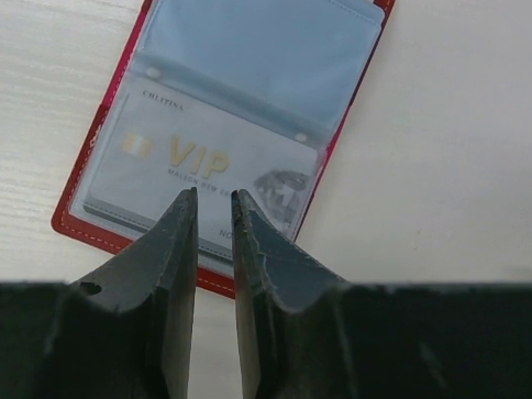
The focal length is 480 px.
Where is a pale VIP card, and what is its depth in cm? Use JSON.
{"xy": [177, 145], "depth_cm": 20.1}
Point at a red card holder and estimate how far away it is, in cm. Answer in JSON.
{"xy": [70, 224], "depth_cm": 20.1}
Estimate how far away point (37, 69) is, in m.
0.202
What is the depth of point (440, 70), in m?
0.227
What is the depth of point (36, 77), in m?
0.202
